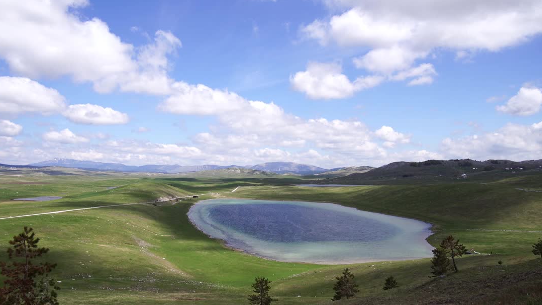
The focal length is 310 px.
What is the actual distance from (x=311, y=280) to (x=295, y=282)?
3.06 metres

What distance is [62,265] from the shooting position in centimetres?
5295

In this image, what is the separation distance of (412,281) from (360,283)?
7952 mm

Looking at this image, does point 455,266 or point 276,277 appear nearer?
point 455,266

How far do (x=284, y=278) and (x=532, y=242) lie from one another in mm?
61234

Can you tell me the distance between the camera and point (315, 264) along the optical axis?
75871 millimetres

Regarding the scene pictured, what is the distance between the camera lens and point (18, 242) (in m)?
20.2

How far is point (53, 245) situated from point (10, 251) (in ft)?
167

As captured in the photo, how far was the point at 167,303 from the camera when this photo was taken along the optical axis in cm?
3752

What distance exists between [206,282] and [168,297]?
1867cm

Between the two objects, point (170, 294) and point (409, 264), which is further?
point (409, 264)

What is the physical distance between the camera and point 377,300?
27434 mm

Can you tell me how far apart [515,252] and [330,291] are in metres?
46.5

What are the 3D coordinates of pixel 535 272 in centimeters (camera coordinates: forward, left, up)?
(2251, -1819, -832)

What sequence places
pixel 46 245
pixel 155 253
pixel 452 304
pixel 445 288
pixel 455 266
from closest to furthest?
pixel 452 304
pixel 445 288
pixel 455 266
pixel 46 245
pixel 155 253

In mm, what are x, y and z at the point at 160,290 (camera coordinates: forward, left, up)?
(47397, 17521, -21772)

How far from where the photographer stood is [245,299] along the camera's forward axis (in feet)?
146

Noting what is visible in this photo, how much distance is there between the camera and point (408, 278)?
4884 centimetres

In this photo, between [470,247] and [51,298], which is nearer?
[51,298]

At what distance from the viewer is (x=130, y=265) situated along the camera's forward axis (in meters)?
58.6

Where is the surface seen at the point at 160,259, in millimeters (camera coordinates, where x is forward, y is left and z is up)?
(68994, 25479, -24610)

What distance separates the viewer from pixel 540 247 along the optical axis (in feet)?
131

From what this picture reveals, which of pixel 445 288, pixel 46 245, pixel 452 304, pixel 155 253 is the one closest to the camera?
pixel 452 304
